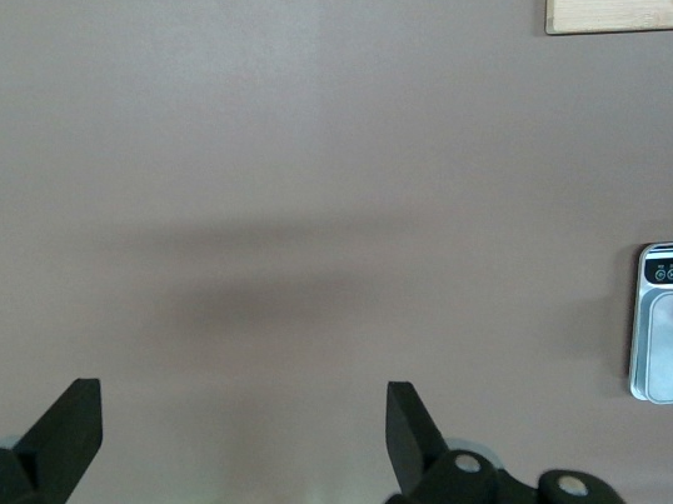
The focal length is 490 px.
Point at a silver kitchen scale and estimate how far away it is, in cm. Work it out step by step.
Position in the image: (652, 344)
Edge pixels: (651, 245), (651, 400)
Apparent size = 400 - 245 = 155 px
Actual size ≈ 19.4 cm
Depth = focal length · actual size / apparent size = 490 · 19.4 / 155 = 61.3 cm
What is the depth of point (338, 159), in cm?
55.5
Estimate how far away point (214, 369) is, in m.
0.602
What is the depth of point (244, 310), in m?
0.587
